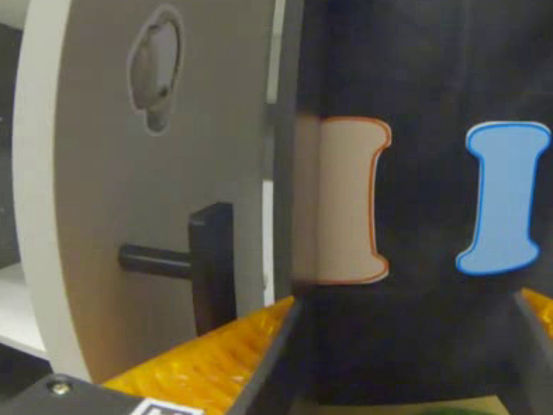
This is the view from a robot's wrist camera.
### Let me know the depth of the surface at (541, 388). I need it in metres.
0.105 m

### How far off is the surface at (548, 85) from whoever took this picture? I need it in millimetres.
634 mm

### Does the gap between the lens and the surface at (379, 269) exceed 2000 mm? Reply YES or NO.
NO

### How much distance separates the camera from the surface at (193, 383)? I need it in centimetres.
11.5 cm

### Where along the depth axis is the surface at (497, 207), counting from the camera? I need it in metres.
0.710 m

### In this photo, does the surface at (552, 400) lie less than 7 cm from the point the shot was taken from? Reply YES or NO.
NO

